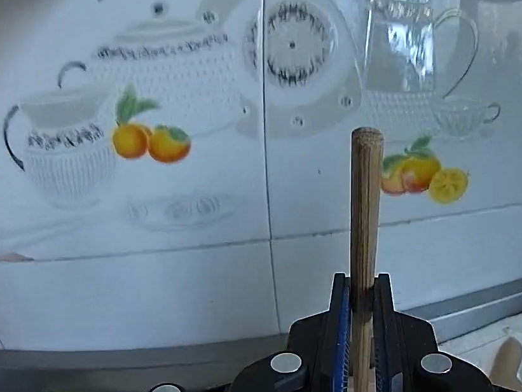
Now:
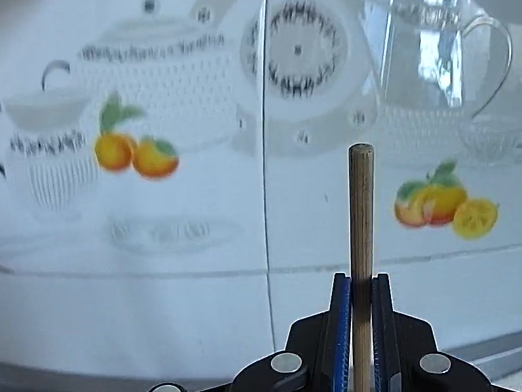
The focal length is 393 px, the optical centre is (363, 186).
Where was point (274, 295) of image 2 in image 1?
[276, 259]
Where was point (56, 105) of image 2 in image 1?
[74, 102]
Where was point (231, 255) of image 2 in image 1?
[238, 226]
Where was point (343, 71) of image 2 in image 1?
[332, 62]
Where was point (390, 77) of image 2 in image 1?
[372, 66]
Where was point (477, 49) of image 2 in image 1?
[447, 38]
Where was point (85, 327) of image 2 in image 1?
[104, 304]
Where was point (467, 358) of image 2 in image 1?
[447, 311]
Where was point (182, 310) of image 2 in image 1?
[195, 279]
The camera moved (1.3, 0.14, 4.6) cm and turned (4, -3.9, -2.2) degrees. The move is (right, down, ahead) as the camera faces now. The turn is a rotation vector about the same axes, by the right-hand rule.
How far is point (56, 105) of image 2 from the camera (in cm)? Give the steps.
In image 1: (74, 102)
Lens distortion: too large to triangulate
Depth by eye ≈ 21.2 cm
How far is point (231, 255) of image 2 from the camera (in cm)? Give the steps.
In image 1: (238, 226)
Lens distortion: too large to triangulate
Depth by eye ≈ 28.0 cm
